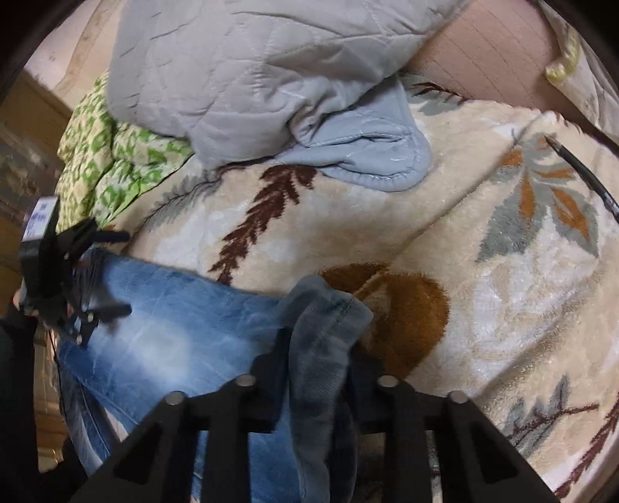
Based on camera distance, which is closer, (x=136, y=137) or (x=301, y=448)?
(x=301, y=448)

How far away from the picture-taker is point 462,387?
0.320 ft

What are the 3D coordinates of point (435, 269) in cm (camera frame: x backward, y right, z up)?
(-12.1, 6.8, 0.2)

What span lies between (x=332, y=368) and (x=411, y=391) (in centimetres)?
3.5

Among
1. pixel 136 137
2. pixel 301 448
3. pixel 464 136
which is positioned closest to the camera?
pixel 301 448

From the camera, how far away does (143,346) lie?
16.9 centimetres

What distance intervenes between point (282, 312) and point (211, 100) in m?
0.16

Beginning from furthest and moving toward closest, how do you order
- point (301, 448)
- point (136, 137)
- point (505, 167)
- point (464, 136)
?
point (136, 137) > point (464, 136) > point (505, 167) > point (301, 448)

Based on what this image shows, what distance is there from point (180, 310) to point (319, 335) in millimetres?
125

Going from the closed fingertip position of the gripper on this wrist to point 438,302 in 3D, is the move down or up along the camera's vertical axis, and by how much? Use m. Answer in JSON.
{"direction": "up", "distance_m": 0.020}

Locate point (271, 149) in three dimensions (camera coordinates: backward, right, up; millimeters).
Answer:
(-170, -33, 98)

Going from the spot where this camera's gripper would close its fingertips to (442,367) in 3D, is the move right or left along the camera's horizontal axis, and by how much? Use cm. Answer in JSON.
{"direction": "right", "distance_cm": 6.8}

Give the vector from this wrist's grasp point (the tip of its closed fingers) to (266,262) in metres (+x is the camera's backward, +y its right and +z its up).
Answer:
(-0.034, -0.034, 0.044)

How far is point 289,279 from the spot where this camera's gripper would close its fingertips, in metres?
0.04

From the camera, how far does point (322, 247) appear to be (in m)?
0.15

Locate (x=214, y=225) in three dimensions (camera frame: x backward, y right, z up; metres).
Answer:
(-0.194, -0.087, 0.041)

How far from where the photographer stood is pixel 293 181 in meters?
0.17

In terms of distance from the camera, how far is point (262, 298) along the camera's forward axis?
150 mm

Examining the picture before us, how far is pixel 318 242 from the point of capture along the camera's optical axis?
0.15 meters

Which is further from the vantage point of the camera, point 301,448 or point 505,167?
point 505,167

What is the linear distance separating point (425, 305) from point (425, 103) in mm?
192

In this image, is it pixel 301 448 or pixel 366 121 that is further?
pixel 366 121

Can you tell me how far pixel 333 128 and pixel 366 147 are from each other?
35 millimetres

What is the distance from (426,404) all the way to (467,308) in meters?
0.07

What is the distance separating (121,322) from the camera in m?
0.18

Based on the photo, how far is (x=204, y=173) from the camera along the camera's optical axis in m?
0.23

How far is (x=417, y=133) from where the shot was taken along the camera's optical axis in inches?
5.98
